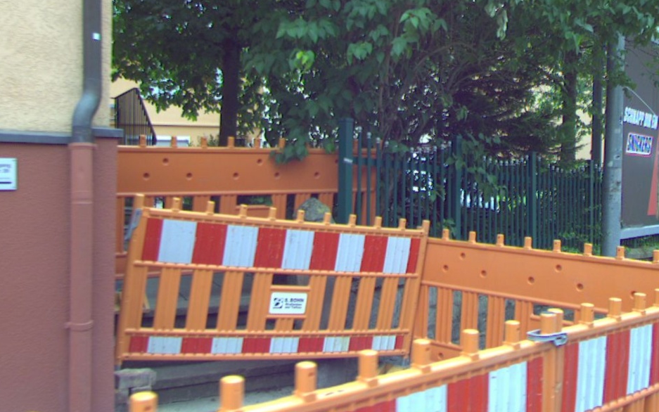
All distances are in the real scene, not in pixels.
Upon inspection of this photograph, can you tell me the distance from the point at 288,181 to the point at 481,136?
3117 mm

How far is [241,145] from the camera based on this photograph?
5.04 meters

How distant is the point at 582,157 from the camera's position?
9213 mm

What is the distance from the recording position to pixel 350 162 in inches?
216

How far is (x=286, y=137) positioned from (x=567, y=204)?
4.90 m

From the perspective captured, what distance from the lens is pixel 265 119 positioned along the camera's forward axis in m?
5.72

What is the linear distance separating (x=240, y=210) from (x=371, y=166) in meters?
1.09

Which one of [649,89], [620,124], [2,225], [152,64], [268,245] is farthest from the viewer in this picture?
[152,64]

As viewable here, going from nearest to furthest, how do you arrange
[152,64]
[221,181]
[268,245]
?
[268,245]
[221,181]
[152,64]

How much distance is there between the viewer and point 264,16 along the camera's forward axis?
499cm

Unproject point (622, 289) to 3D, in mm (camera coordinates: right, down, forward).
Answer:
(3788, 1034, 9066)

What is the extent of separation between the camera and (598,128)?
9694mm

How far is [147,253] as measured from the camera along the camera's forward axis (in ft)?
13.5

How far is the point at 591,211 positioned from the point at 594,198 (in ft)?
0.53

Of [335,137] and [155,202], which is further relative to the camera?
[335,137]

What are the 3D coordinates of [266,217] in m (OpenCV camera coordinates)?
(-0.46, 0.08, 5.17)

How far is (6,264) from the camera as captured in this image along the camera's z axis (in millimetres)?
3487

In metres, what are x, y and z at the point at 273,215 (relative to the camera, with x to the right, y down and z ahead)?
(-0.41, 0.07, 5.20)

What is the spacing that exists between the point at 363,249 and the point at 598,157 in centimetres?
604

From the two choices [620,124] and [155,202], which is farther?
[620,124]

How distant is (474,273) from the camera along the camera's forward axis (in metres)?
4.89

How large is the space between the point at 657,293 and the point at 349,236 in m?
6.36
